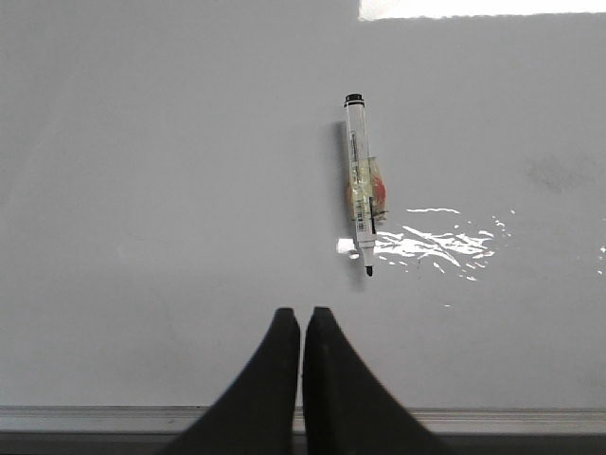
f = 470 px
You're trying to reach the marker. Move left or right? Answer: I'm going with right.
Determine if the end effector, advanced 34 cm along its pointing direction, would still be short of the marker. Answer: No
